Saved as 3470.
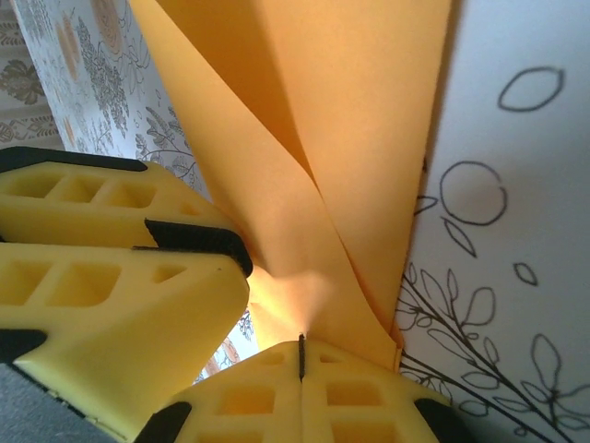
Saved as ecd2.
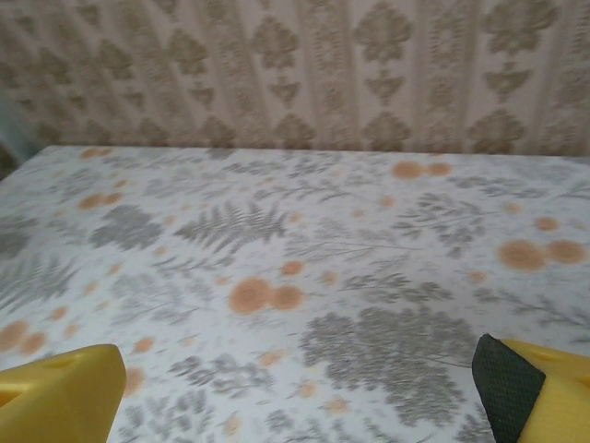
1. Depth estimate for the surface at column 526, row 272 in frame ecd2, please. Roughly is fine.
About 14 inches.
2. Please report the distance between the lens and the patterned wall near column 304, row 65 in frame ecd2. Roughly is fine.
About 19 inches.
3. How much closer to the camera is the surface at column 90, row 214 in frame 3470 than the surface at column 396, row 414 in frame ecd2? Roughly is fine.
8 inches.
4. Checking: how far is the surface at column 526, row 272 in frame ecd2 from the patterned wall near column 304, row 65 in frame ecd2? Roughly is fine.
About 14 inches.
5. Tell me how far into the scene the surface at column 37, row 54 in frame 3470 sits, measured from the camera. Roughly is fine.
About 17 inches.
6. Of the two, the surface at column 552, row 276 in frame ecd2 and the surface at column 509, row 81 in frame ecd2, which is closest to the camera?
The surface at column 552, row 276 in frame ecd2.
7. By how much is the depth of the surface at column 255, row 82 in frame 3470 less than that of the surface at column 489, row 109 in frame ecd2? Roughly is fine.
15 inches.
